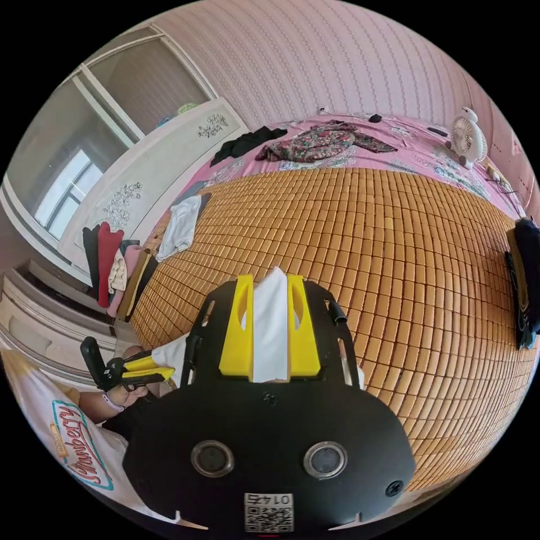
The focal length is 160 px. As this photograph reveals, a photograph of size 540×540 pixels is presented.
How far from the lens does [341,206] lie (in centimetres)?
34.8

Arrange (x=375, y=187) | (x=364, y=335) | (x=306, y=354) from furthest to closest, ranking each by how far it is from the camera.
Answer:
(x=375, y=187)
(x=364, y=335)
(x=306, y=354)

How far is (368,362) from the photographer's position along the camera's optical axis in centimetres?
19.4

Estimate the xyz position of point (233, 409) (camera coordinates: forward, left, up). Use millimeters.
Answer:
(40, 12, -44)

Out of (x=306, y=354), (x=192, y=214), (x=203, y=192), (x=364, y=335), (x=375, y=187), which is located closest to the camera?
(x=306, y=354)

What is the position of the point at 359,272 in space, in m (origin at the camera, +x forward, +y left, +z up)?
(0.267, -0.164, 0.006)

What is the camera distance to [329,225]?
33.8cm

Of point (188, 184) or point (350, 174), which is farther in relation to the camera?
point (188, 184)

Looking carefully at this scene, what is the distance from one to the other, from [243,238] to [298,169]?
0.360 metres

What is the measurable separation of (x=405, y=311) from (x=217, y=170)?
1155mm

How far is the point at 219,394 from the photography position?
0.044 metres

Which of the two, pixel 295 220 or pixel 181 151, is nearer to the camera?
pixel 295 220

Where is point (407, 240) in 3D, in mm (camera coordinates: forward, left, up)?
(247, -280, 72)

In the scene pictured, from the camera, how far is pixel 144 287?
1.780ft

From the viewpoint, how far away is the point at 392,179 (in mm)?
327

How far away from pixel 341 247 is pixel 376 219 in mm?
117

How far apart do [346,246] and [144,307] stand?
693mm

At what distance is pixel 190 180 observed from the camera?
0.935 meters

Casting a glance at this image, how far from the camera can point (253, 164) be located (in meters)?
0.670

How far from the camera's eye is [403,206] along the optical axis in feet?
0.919

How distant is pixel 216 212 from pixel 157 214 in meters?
0.616

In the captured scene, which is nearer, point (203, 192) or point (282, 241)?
point (282, 241)

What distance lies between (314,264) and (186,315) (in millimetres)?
340
